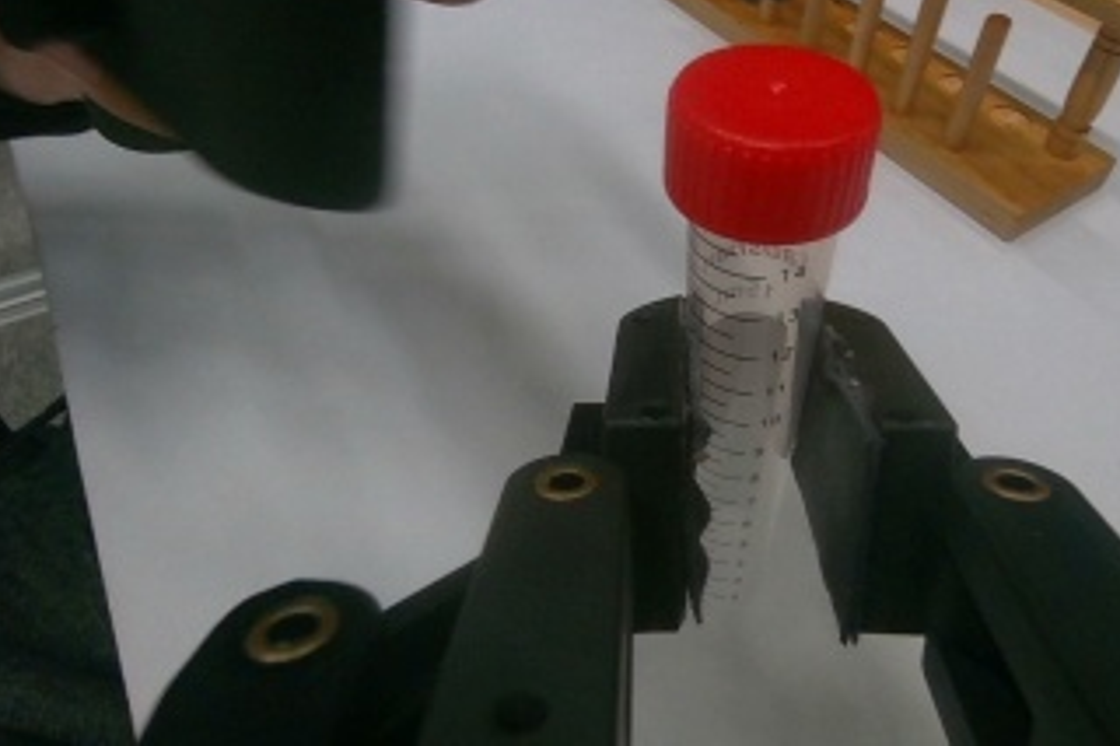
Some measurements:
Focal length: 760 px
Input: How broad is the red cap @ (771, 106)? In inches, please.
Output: About 0.7 in.
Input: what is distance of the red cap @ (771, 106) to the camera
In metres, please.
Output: Around 0.061 m.
